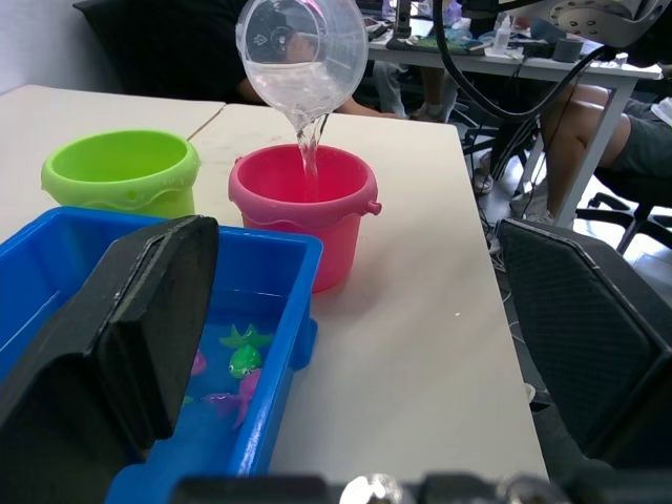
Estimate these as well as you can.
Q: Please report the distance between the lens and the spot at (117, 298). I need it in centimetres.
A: 5.9
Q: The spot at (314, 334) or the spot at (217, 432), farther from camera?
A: spot at (314, 334)
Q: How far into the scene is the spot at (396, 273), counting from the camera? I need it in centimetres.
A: 35.8
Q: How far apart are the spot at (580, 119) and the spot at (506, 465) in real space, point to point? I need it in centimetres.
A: 123.9
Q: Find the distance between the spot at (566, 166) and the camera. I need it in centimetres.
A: 124.1
